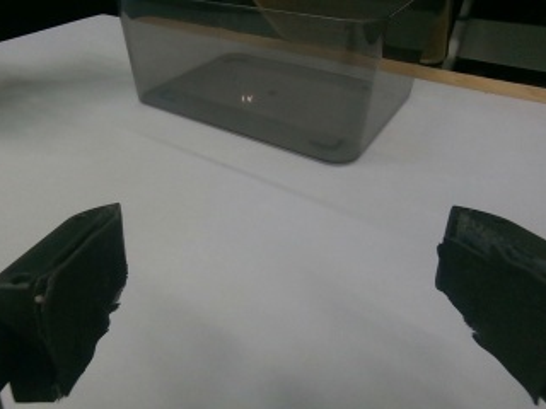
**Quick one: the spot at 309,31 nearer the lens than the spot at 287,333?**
no

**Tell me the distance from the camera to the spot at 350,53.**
about 224 mm

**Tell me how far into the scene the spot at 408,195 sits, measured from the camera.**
about 249 mm

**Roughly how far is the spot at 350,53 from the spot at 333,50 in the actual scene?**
about 10 mm

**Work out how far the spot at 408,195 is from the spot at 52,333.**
about 229 mm

